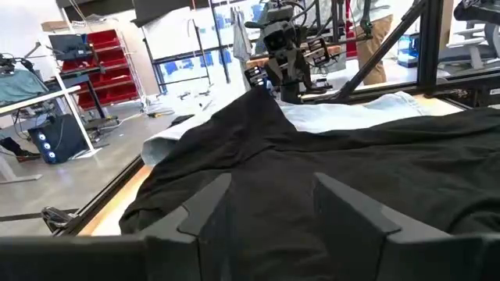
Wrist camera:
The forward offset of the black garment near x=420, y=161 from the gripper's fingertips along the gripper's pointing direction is 26 centimetres.
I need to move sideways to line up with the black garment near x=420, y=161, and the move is 25 centimetres right.
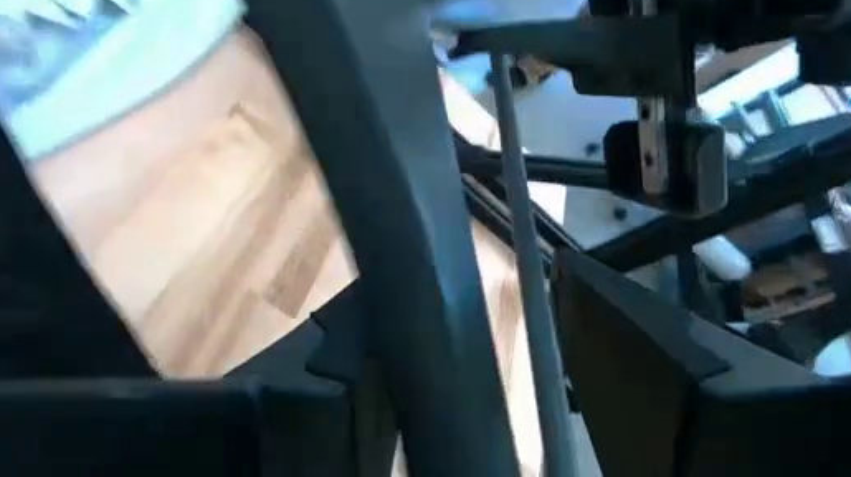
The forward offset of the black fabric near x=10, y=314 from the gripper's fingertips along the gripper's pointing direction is 12 centimetres.
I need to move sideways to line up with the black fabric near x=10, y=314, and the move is 22 centimetres left.
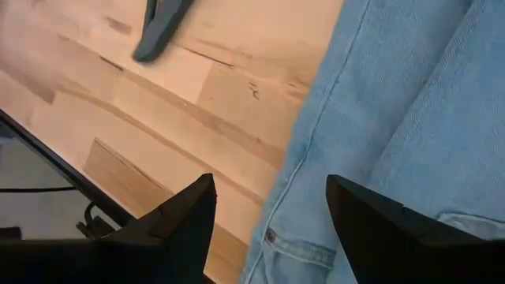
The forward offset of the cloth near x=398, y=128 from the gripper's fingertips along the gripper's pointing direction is 7 centimetres.
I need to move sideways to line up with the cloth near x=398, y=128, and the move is 9 centimetres right.
